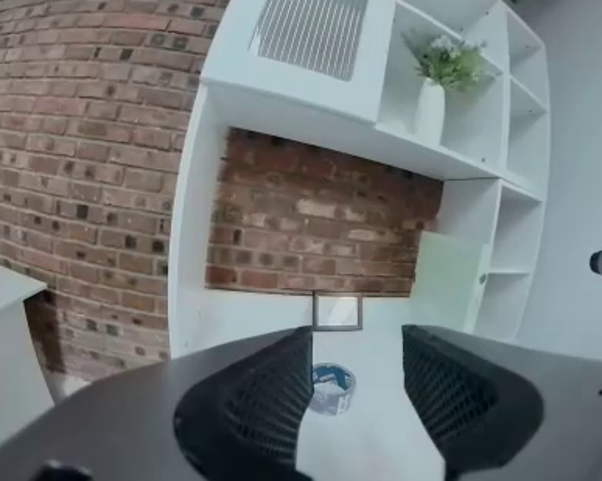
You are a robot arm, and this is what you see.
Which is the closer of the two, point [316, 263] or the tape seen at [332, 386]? The tape seen at [332, 386].
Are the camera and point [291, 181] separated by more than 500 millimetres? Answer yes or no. Yes.
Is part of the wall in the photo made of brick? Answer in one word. Yes
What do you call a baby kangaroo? A joey
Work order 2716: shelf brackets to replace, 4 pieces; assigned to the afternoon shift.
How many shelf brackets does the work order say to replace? The work order says to replace 4 pieces.
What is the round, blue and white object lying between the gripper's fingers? It looks like a roll of tape.
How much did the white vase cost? The photo can't tell.
